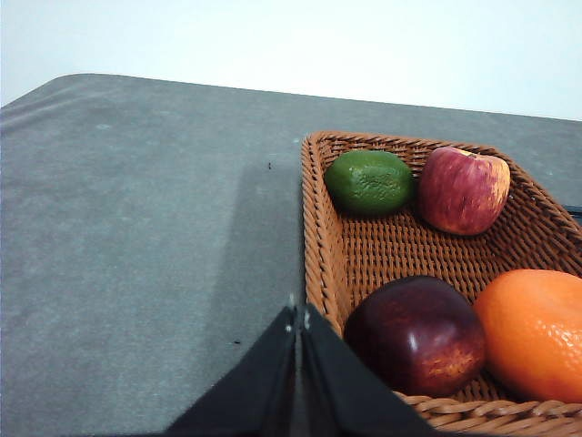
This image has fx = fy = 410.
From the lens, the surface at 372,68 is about 68.6 cm away.
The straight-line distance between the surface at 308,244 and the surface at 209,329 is 8.7 cm.
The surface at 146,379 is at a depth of 23.2 cm.
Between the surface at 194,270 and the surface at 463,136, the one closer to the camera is the surface at 194,270.
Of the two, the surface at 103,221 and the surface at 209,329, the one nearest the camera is the surface at 209,329.
